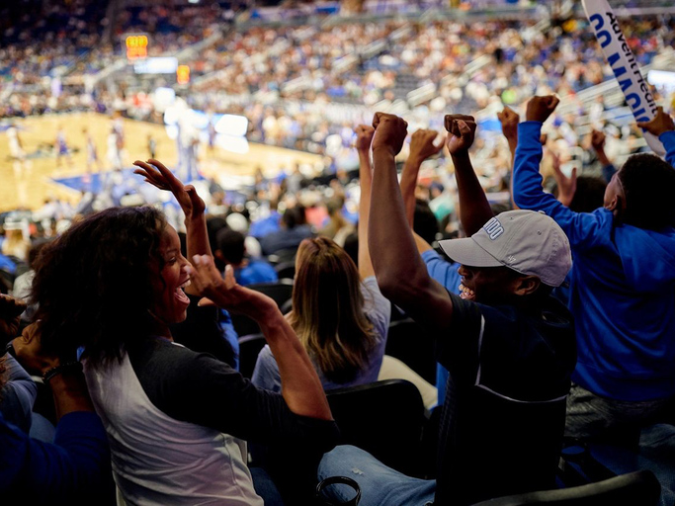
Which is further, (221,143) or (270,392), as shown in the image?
(221,143)

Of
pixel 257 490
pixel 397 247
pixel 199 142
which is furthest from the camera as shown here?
pixel 199 142

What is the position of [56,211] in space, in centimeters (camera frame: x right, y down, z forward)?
(-567, -83, 1167)

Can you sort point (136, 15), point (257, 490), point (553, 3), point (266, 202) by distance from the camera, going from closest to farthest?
point (257, 490) → point (266, 202) → point (553, 3) → point (136, 15)

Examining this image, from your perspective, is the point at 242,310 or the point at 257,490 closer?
the point at 242,310

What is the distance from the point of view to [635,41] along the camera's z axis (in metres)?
19.4

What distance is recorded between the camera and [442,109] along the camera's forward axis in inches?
755

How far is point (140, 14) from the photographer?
35.8 m

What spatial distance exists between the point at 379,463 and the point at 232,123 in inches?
796

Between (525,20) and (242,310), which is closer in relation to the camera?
(242,310)

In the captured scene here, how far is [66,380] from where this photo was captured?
1.38 m

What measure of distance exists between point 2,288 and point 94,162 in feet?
54.5

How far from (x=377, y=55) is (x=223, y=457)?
1074 inches

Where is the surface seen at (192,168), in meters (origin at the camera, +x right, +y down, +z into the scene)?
(-3.87, -2.26, 15.36)

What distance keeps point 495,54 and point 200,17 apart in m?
23.1

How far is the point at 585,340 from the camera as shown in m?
2.22

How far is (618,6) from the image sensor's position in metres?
20.5

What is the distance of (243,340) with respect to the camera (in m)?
3.03

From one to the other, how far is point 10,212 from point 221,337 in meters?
12.2

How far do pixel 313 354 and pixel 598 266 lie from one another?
1.11m

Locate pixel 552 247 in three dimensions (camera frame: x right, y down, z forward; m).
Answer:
(0.55, -0.01, 1.45)

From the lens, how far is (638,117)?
2875mm

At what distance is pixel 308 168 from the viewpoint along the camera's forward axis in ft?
58.5
